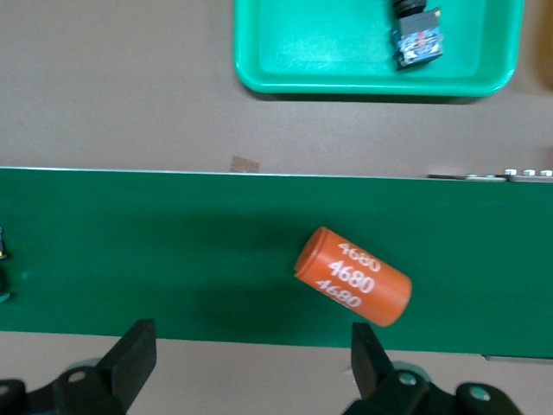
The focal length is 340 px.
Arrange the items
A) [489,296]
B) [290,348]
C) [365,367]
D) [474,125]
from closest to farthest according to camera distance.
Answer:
1. [365,367]
2. [489,296]
3. [474,125]
4. [290,348]

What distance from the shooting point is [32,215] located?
28.6 cm

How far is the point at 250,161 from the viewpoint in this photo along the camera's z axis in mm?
342

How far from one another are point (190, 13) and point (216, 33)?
3.1cm

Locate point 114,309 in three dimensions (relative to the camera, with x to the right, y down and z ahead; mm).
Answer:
(-146, 89, 296)

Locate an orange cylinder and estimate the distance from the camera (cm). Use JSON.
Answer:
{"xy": [352, 276], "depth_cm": 23.1}

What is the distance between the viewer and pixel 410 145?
0.33 metres

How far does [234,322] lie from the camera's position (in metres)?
0.29

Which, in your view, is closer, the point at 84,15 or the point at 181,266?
the point at 181,266

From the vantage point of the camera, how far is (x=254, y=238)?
281mm

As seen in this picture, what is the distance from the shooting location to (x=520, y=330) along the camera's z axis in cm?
28.3

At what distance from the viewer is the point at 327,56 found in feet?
1.06

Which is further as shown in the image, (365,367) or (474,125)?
(474,125)

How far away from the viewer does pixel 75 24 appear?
0.33m

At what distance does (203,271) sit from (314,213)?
0.11 meters

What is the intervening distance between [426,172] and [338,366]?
23.0 cm

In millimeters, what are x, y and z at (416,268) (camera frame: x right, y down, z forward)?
(114, 50, 278)

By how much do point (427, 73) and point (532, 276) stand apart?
8.01 inches
